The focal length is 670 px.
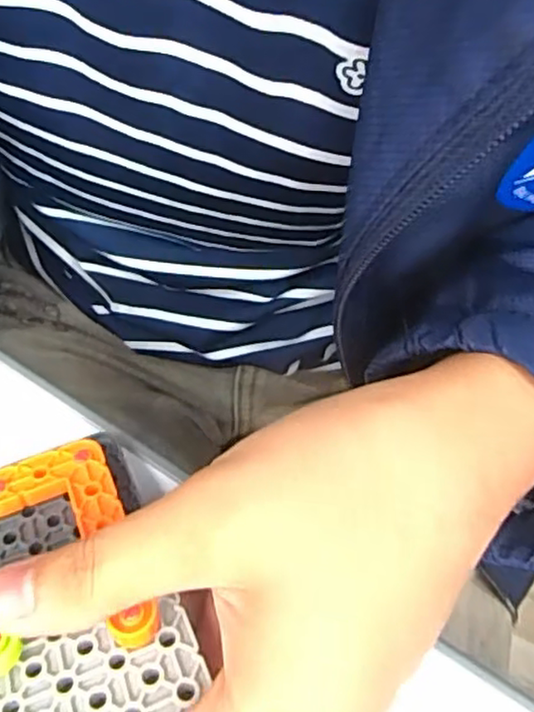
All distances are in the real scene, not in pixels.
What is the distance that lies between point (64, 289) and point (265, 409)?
13.5cm

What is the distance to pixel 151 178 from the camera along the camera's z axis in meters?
0.237

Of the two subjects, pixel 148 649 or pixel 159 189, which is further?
pixel 159 189

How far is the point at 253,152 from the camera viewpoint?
20.3 centimetres

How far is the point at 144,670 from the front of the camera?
6.44 inches

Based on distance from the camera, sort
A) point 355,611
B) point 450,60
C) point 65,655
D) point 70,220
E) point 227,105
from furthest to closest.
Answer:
1. point 70,220
2. point 227,105
3. point 65,655
4. point 355,611
5. point 450,60

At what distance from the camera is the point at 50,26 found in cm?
18.4

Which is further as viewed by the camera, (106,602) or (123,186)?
(123,186)

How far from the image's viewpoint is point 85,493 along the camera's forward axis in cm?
19.1

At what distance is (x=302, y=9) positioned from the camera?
157mm

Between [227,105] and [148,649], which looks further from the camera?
[227,105]

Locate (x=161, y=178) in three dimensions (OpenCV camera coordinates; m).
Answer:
(-0.038, -0.064, 0.232)

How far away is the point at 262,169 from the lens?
0.209 meters

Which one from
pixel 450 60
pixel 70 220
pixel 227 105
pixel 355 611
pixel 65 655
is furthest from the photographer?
pixel 70 220

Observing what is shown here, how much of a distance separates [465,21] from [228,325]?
22.5 cm

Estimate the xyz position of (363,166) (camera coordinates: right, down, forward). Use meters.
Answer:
(0.021, -0.041, 0.145)

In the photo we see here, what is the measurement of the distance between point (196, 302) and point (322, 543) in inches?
8.15

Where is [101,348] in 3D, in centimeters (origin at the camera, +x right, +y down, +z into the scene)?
(-9.9, -0.5, 39.0)

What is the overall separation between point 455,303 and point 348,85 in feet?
0.240

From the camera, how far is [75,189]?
0.265 m

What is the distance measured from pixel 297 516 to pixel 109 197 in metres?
0.169

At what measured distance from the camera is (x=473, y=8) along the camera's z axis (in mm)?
112

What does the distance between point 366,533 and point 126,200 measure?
17.1 cm
